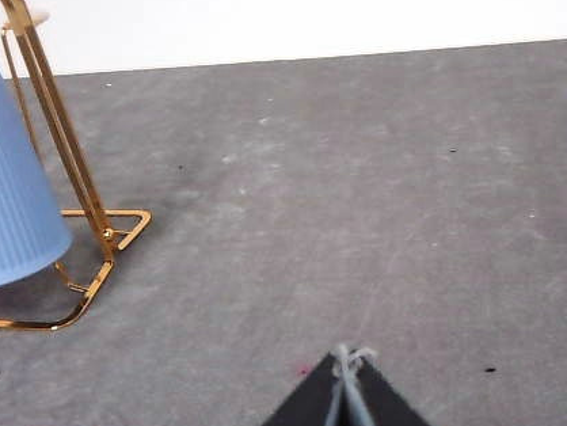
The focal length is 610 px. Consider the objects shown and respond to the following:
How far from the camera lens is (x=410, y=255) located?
36.3cm

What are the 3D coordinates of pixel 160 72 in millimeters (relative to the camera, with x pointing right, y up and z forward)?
(-144, 166, 759)

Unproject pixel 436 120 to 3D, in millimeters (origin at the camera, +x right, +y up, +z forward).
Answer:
(135, 83, 536)

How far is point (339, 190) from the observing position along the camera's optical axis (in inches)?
17.64

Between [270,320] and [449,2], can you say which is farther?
[449,2]

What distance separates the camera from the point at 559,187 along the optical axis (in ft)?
1.33

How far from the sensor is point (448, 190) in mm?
424

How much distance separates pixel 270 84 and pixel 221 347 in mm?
412

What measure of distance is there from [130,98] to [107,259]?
330 millimetres

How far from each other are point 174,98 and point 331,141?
0.22m

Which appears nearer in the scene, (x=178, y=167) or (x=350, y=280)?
(x=350, y=280)

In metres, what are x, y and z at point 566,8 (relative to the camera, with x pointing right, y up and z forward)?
(0.317, 0.230, 0.674)

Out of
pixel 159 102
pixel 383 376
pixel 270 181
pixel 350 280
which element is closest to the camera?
pixel 383 376

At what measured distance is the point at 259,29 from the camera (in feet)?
2.43

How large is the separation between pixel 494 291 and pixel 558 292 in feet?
0.11

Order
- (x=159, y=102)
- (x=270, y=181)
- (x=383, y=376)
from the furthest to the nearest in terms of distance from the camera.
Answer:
(x=159, y=102), (x=270, y=181), (x=383, y=376)

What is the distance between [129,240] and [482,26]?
19.36 inches

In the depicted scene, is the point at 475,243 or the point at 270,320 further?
the point at 475,243

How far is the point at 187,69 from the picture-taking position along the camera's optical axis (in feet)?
2.49

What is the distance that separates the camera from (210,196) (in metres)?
0.47

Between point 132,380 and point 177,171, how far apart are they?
0.770 ft

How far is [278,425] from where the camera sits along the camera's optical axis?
0.09m

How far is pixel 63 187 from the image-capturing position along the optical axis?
51.3cm
